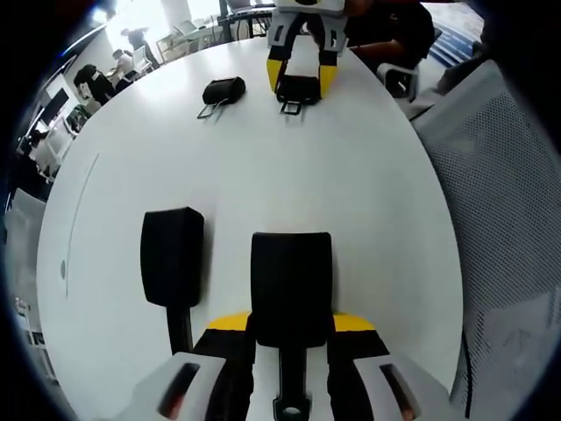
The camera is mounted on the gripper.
The distance between the lens and the spot at pixel [166, 123] is 0.20m.
The distance between the lens and the spot at pixel [277, 123] is 0.18m.
The distance between the lens and the spot at pixel [170, 150] is 0.18m.
The distance between the lens and the spot at pixel [376, 210] is 0.15m.
The distance between the lens and the spot at pixel [244, 184] is 0.16m.
The distance between the lens and the spot at pixel [179, 132] is 0.19m.
The distance separating the spot at pixel [170, 150] and the spot at pixel [166, 123] is roughly 0.07m.
